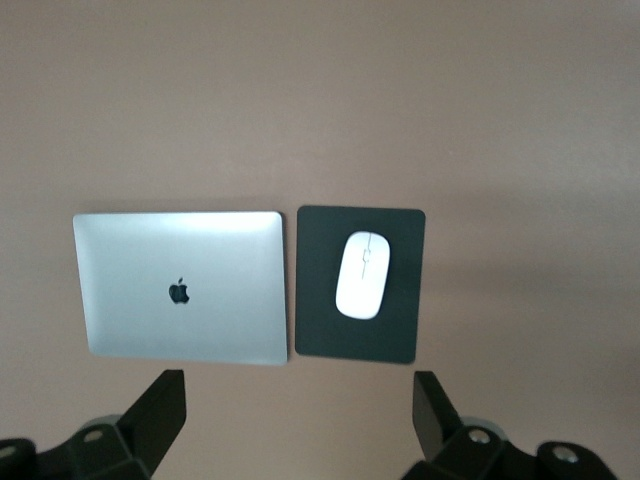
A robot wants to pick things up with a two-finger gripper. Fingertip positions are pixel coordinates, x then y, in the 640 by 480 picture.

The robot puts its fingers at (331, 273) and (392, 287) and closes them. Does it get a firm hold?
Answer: Yes

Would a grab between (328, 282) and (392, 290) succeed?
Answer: Yes

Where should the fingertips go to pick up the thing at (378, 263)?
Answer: [[332, 268], [392, 280]]

